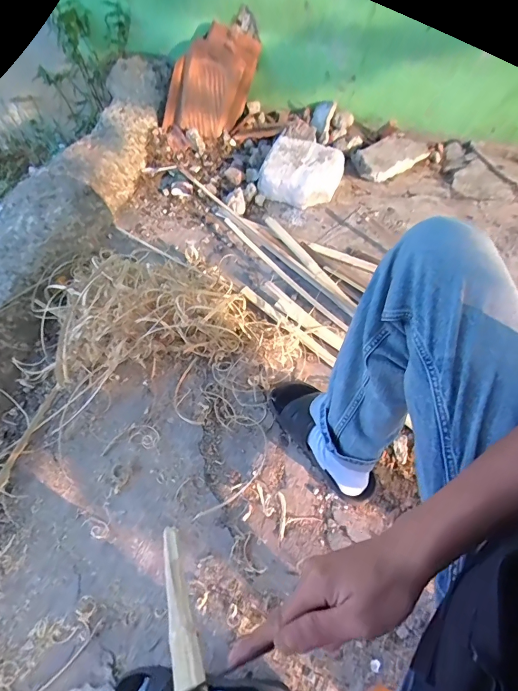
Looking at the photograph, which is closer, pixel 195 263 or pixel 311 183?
pixel 195 263

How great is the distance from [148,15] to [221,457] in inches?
62.14

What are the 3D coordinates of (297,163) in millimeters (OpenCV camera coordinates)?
(122, -572, 1191)

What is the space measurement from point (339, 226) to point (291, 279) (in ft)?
0.937

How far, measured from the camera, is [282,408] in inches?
31.71

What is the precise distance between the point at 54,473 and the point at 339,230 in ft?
3.212

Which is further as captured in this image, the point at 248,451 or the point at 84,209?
the point at 84,209

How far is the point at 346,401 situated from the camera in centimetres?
60.0

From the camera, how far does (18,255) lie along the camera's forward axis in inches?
39.27

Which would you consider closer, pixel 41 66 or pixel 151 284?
pixel 151 284

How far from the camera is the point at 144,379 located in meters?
0.894

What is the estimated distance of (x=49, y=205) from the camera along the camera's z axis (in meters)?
1.103

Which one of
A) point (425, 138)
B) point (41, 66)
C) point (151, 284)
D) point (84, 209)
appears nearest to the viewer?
point (151, 284)

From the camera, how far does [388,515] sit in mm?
720

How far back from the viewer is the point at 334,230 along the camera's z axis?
1167 millimetres

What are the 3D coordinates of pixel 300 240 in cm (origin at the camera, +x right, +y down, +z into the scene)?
(12.1, -30.7, 111.3)

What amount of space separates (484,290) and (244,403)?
0.560 metres

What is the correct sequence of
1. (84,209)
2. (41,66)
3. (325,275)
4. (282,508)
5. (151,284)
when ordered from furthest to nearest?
(41,66)
(84,209)
(325,275)
(151,284)
(282,508)

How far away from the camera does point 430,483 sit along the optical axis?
430 millimetres

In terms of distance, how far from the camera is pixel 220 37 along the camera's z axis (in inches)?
50.10

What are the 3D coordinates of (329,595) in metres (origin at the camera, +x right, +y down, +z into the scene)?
(0.054, 0.194, 0.294)

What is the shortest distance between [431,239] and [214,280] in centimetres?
67.2

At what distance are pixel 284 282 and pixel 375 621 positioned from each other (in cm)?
84.6
